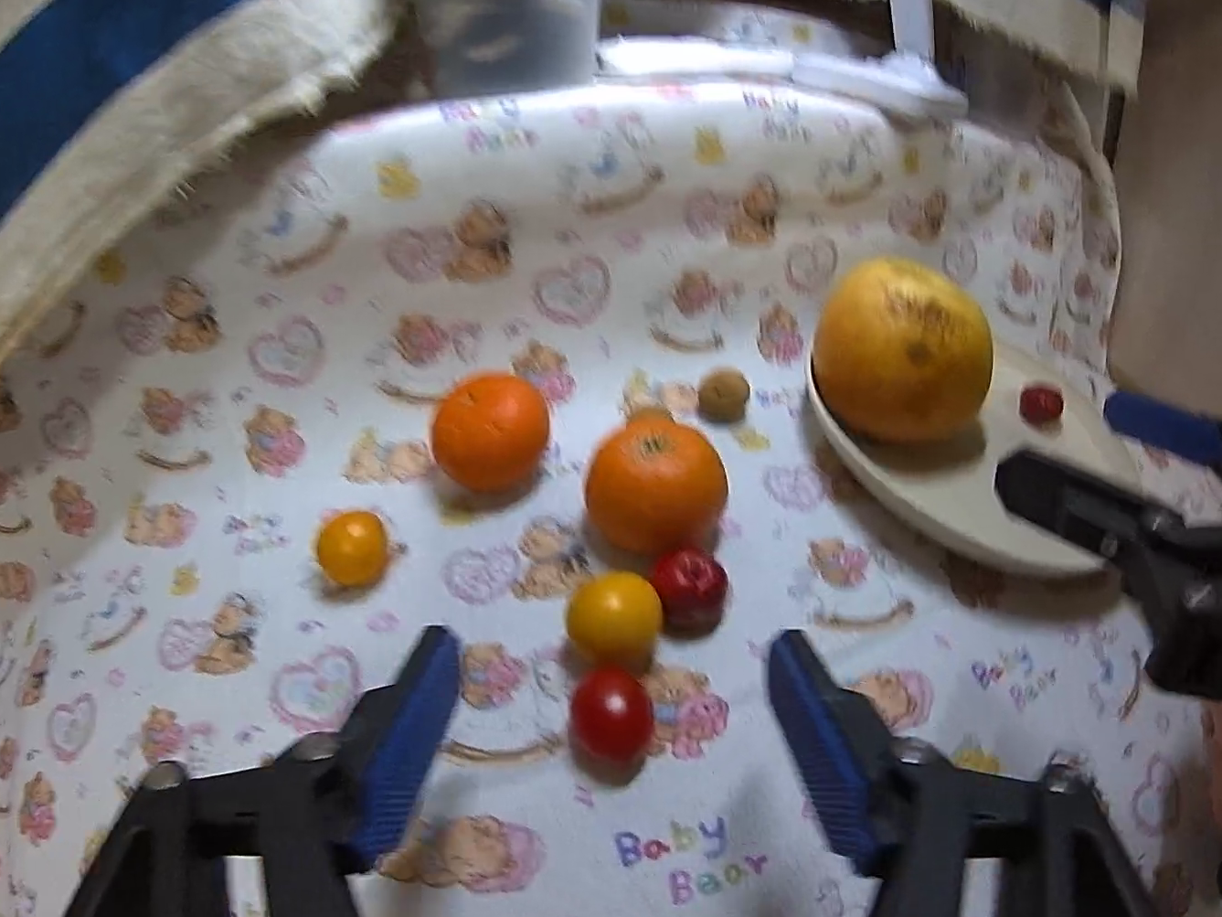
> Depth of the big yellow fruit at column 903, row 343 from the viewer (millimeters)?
195
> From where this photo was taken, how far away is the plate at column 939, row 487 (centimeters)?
21.8
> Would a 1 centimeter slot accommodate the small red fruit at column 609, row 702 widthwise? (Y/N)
N
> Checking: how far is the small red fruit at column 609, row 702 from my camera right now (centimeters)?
14.3
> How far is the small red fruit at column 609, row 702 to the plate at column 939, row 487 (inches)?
6.8
